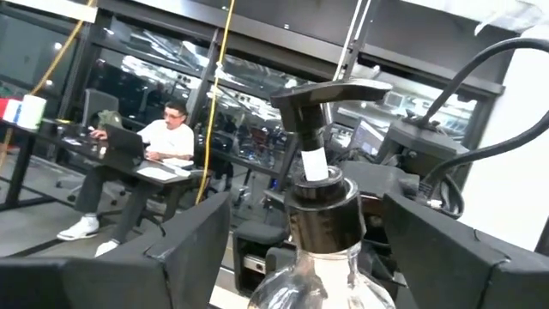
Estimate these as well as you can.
**Can you tell if the point at (93,81) is closer to the camera than the point at (472,192)?**
nope

**Depth order question: does the point at (443,233) come after the point at (517,113) going away from the camera?**
nope

**Camera distance of the point at (462,136)?**
In this image, the depth of the point at (462,136) is roughly 311 cm.

**Which is the more faraway one, the point at (447,116) or the point at (171,183)?**
Between the point at (171,183) and the point at (447,116), the one that lies farther from the camera is the point at (447,116).

**Judging from the image, how far is the point at (517,113) from the point at (93,81)?**
The actual distance between the point at (517,113) and the point at (93,81) is close to 479 cm.

**What distance separates the point at (472,192) from the point at (171,183)?**
Measured in 3D, the distance from the point at (472,192) to the point at (171,183) is 290 cm.

